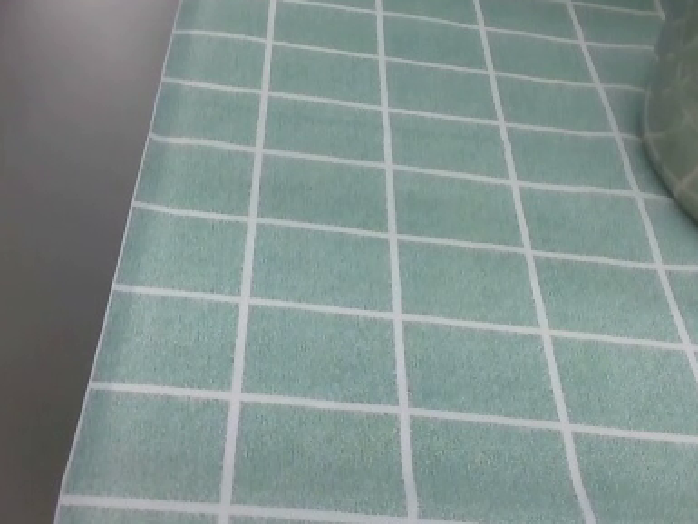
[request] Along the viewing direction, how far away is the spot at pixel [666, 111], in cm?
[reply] approximately 41.5 cm
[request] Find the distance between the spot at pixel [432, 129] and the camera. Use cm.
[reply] approximately 42.6 cm
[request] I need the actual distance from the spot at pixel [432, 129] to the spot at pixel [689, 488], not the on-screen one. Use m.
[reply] approximately 0.179 m
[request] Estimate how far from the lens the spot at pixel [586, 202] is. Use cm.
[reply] approximately 40.4 cm
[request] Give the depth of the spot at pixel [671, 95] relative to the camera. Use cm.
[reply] approximately 41.0 cm
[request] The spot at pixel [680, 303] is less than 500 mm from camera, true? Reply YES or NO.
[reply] YES
